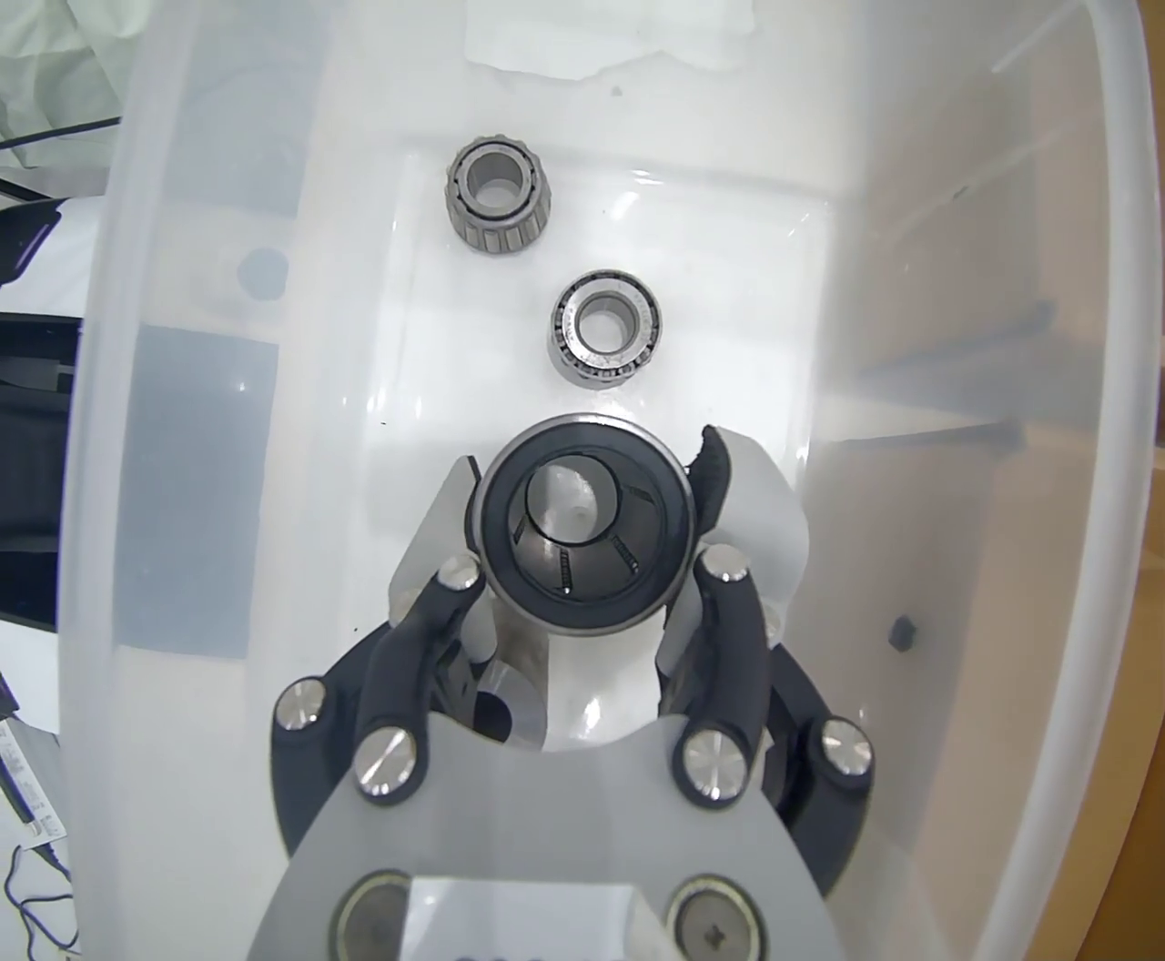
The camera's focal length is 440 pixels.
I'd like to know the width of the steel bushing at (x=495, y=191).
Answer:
Approx. 0.036 metres.
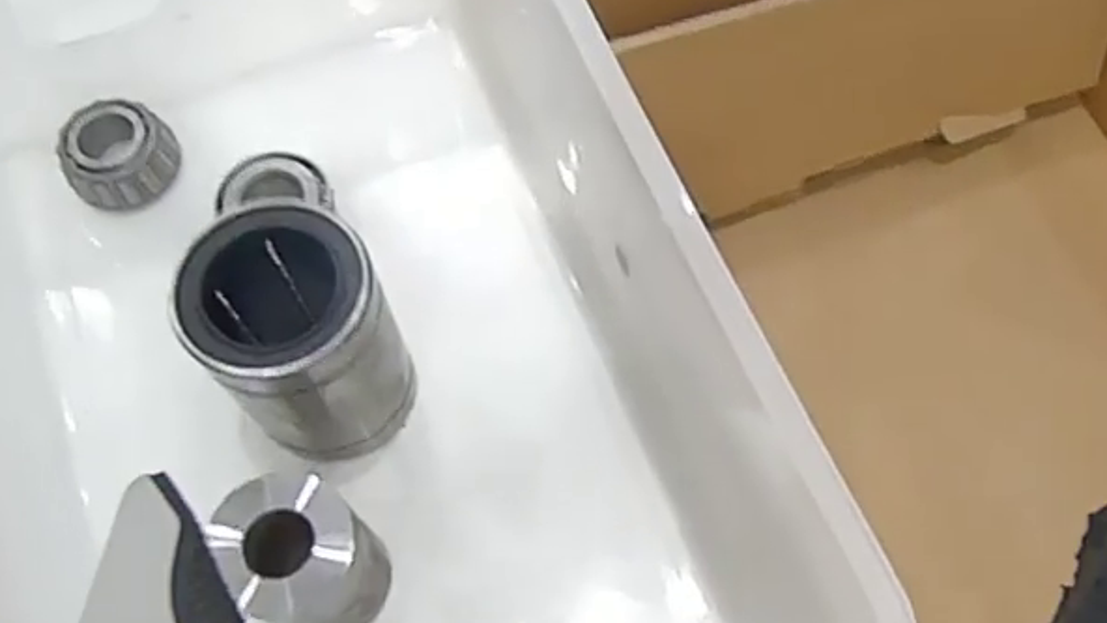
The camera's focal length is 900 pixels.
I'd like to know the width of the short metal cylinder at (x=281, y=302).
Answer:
Approx. 0.048 metres.
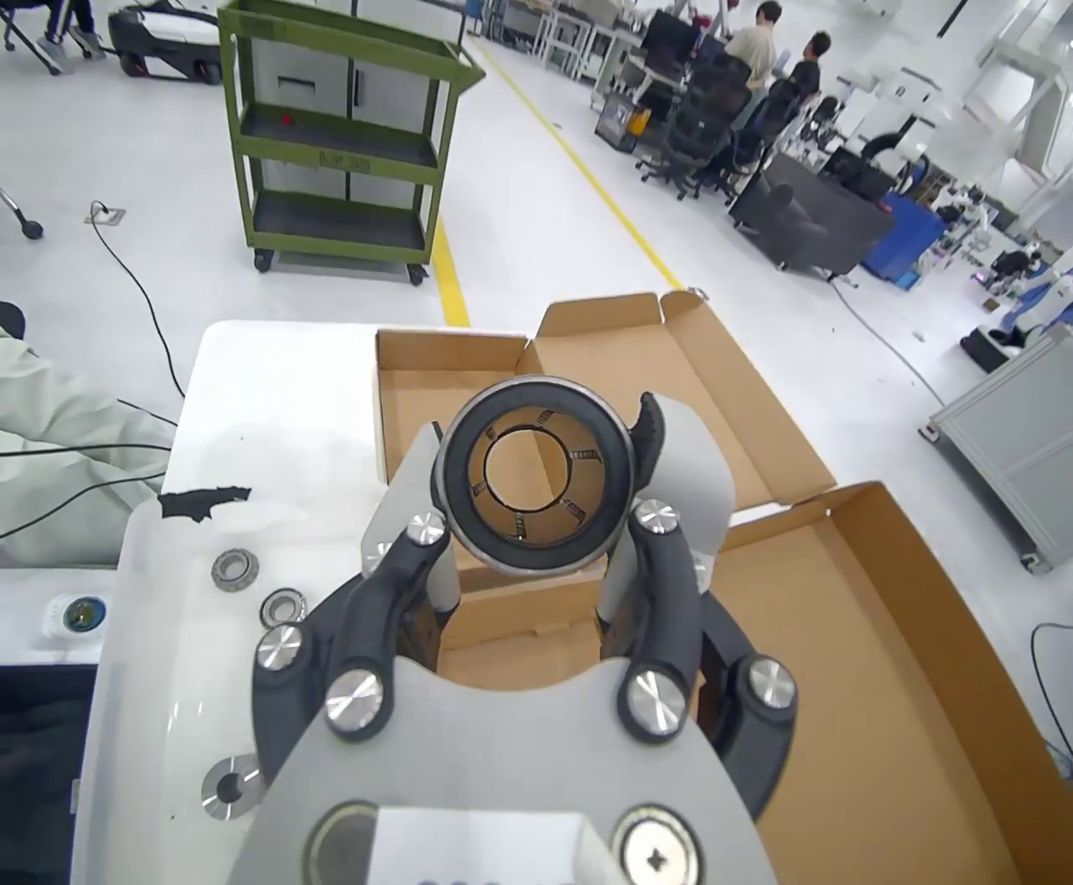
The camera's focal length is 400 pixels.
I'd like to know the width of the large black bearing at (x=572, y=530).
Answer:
Approx. 0.049 metres.
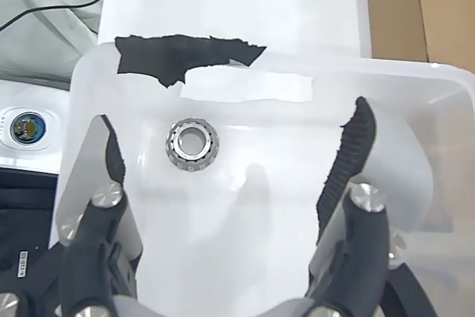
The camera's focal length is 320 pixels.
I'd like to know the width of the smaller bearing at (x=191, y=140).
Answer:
Approx. 0.036 metres.
